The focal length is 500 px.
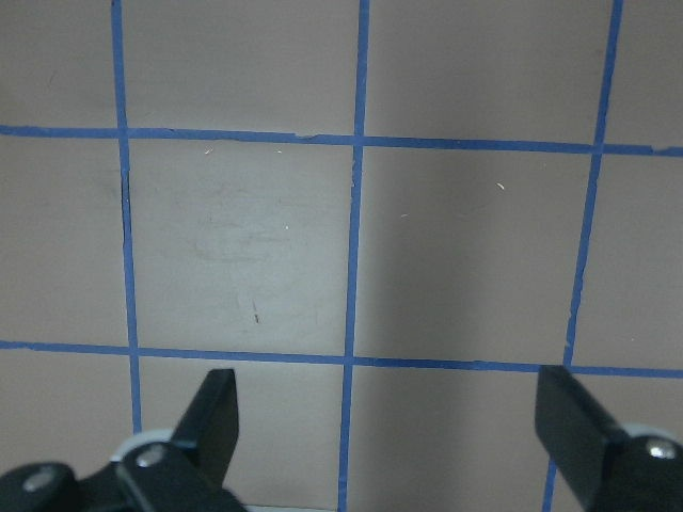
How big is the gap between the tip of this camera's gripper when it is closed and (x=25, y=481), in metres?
0.099

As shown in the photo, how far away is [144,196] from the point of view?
1.706 feet

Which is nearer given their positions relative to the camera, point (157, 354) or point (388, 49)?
point (388, 49)

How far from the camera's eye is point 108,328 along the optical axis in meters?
0.552

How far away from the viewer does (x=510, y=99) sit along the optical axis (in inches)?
19.33

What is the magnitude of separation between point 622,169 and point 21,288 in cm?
64.7

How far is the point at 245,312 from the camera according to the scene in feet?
1.786

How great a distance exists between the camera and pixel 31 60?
49.4cm

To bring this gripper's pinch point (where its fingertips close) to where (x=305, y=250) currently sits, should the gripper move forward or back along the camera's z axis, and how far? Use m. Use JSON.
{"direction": "forward", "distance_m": 0.369}

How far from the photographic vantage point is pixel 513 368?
55.0cm

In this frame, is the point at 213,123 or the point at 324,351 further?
the point at 324,351

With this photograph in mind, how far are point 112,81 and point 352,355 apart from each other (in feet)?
1.234

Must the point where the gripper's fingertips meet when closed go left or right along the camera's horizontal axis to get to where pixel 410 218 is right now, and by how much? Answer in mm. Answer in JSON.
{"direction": "right", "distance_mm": 51}

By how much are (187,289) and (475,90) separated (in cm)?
36.3

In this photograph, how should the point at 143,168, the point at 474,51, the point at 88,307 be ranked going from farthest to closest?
the point at 88,307 → the point at 143,168 → the point at 474,51

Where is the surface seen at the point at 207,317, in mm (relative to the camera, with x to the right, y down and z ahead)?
(-156, 69, 547)

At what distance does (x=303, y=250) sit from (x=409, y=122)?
170 millimetres

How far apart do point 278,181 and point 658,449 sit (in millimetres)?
453

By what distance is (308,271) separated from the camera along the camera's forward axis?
53.3 centimetres

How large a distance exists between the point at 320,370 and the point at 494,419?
204 millimetres

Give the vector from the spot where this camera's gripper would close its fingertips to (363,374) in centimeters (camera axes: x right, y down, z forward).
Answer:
(0.3, 9.6, 39.7)

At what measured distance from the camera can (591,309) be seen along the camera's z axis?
0.535 meters

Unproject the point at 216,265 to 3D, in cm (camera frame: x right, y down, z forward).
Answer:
(-14.3, 1.1, 53.4)

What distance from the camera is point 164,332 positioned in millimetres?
552

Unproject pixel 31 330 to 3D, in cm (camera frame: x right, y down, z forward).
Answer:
(-35.5, 8.4, 55.4)

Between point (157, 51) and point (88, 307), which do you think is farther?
point (88, 307)

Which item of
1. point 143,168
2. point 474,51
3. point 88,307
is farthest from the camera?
point 88,307
